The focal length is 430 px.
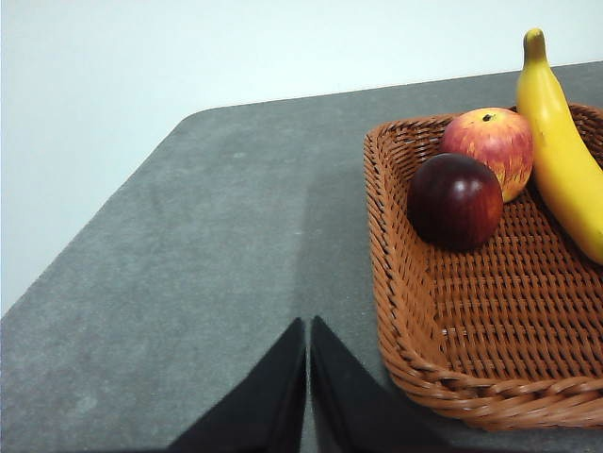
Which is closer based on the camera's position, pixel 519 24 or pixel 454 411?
pixel 454 411

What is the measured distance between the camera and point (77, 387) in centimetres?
27.2

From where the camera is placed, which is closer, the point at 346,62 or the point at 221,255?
the point at 221,255

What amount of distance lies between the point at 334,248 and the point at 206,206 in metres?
0.165

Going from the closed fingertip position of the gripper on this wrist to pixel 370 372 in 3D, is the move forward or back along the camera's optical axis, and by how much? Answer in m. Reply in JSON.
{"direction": "forward", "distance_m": 0.124}

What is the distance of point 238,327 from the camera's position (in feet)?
0.967

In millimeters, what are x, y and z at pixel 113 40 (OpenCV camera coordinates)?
(-315, -302, 695)

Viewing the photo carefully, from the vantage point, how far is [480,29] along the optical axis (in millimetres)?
645

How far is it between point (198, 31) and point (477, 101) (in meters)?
0.438

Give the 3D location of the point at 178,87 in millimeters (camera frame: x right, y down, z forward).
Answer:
(-221, -237, 728)

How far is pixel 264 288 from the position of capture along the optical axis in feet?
1.068

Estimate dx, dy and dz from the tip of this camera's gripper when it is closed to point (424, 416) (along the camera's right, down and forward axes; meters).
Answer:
(0.058, 0.067, 0.097)

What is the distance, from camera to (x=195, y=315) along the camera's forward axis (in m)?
0.311

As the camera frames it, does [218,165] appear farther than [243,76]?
No

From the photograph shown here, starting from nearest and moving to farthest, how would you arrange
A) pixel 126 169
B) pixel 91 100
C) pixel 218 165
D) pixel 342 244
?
pixel 342 244 → pixel 218 165 → pixel 91 100 → pixel 126 169

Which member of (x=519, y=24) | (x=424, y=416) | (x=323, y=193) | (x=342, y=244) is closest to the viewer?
(x=424, y=416)

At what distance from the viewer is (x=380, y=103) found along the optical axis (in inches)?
25.38

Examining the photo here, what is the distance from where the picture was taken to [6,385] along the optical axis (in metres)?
0.282

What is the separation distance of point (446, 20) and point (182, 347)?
601mm

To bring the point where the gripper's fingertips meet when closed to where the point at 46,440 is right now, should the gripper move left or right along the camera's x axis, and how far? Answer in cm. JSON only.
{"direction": "left", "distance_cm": 15.0}

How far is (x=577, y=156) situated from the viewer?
30.5 cm

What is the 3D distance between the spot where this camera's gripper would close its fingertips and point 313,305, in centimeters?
18.0

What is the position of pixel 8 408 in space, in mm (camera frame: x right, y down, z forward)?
(-187, 113, 266)

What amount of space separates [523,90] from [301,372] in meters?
0.329

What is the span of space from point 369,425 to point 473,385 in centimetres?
11.4

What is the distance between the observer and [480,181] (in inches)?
11.17

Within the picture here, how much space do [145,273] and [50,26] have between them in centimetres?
54.8
